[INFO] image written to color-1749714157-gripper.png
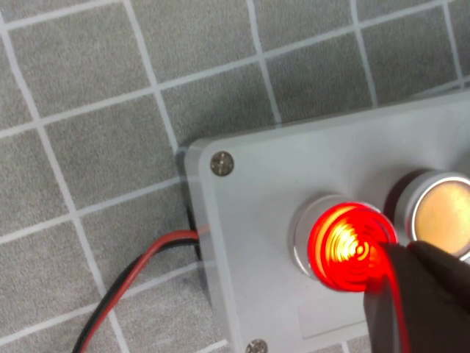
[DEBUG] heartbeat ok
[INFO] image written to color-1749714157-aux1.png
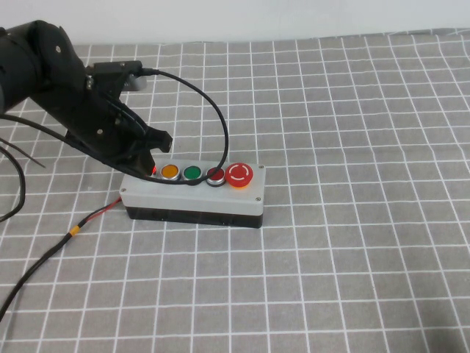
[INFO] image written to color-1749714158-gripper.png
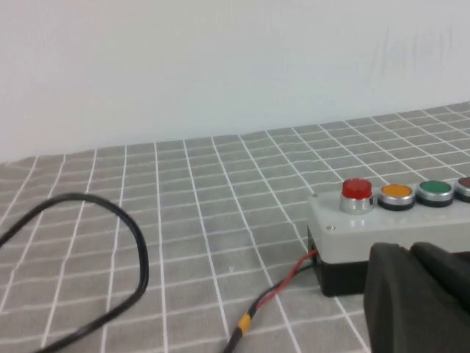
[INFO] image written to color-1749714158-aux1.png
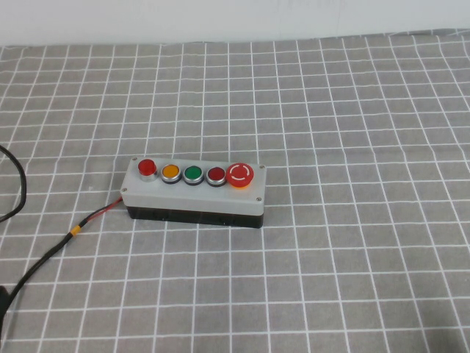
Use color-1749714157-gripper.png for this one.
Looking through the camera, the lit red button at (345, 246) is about 11.9 centimetres away.
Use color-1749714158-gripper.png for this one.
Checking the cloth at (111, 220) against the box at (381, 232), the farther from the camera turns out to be the cloth.
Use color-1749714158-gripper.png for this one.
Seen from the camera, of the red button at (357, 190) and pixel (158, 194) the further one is pixel (158, 194).
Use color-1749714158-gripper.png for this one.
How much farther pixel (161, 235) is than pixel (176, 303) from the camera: 10.7 centimetres.
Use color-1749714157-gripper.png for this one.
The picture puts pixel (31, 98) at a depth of 17.6 centimetres.
